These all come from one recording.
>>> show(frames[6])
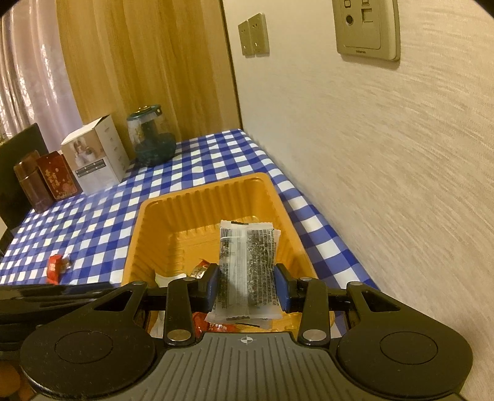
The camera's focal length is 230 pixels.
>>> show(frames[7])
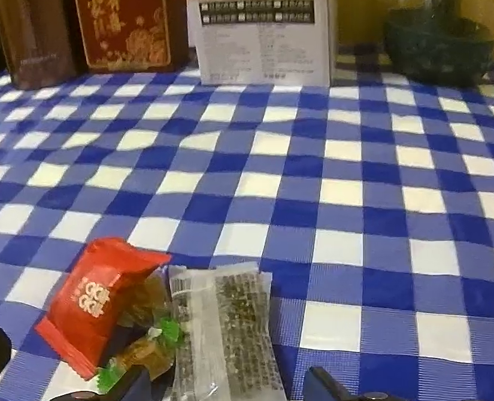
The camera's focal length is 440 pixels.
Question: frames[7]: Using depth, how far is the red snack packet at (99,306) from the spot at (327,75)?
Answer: The spot at (327,75) lies at a distance from the red snack packet at (99,306) of about 0.327 metres.

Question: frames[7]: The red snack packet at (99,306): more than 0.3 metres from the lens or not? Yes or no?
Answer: No.

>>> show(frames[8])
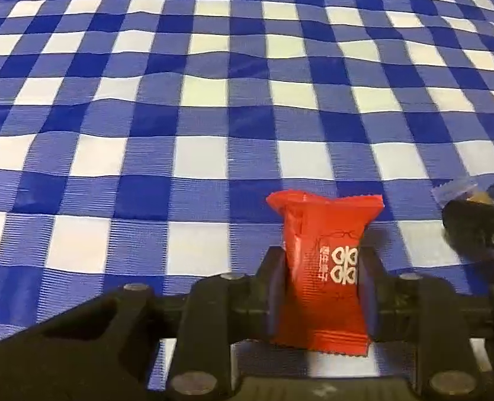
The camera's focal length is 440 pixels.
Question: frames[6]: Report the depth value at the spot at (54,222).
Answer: Looking through the camera, the spot at (54,222) is about 0.504 metres away.

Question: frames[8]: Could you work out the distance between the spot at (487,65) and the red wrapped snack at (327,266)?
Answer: The real-world distance between the spot at (487,65) and the red wrapped snack at (327,266) is approximately 0.263 metres.

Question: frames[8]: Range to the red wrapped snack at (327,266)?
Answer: Relative to the camera, the red wrapped snack at (327,266) sits at a depth of 0.151 metres.

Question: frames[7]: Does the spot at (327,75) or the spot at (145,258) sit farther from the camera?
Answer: Comparing the spot at (327,75) with the spot at (145,258), the object at greater depth is the spot at (327,75).

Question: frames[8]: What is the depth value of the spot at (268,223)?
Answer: The distance between the lens and the spot at (268,223) is 0.209 metres.

